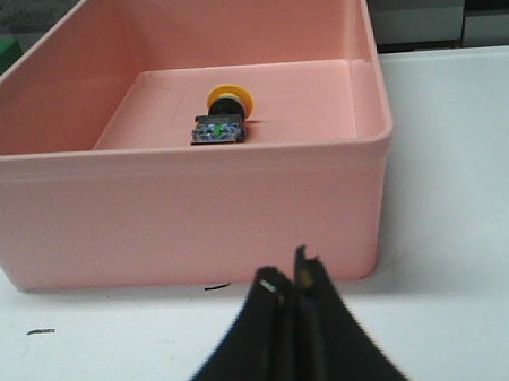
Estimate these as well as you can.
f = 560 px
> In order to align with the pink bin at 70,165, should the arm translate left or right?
left
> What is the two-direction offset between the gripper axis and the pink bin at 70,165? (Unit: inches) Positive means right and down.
[-4.2, 1.2]
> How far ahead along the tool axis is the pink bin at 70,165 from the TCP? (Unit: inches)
6.1
